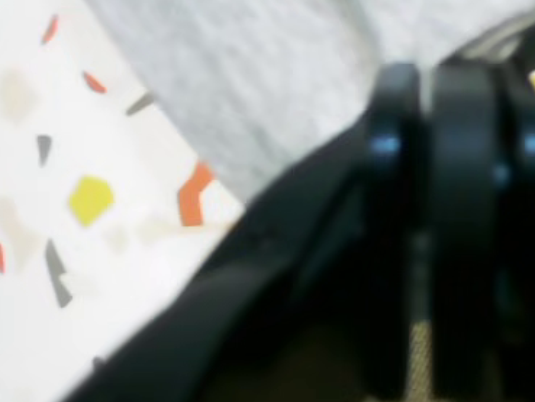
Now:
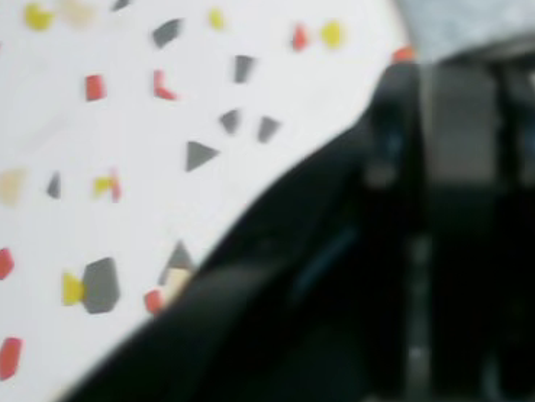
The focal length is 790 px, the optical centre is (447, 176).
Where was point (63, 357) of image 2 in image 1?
out of view
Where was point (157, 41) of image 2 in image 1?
out of view
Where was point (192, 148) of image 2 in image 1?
out of view
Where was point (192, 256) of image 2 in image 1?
out of view
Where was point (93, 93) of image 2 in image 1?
out of view
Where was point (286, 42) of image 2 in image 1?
out of view
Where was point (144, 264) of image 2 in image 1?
out of view
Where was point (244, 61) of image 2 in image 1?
out of view
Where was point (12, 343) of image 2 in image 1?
out of view
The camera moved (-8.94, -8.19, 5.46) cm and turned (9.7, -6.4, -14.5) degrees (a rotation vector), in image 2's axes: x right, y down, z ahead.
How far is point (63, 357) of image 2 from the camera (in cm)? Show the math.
Same point in image 1: out of view, so can't triangulate
Depth by eye ≈ 19.5 cm
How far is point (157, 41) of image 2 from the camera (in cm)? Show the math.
Same point in image 1: out of view, so can't triangulate
Depth by eye ≈ 20.9 cm
